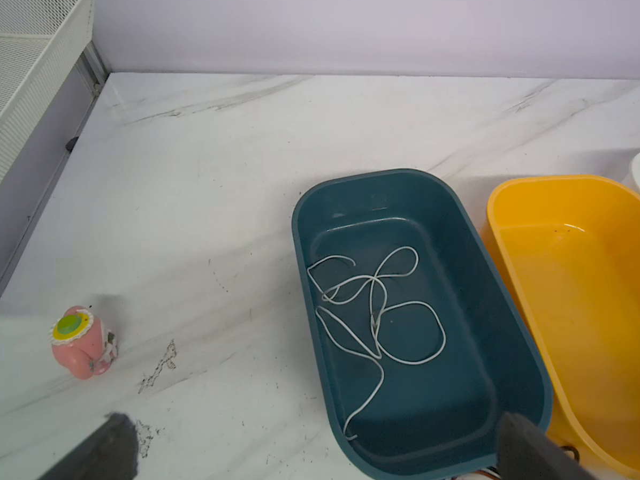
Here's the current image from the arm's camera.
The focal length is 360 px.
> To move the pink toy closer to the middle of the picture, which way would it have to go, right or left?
right
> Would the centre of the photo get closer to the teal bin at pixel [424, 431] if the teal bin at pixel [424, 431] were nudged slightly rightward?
no
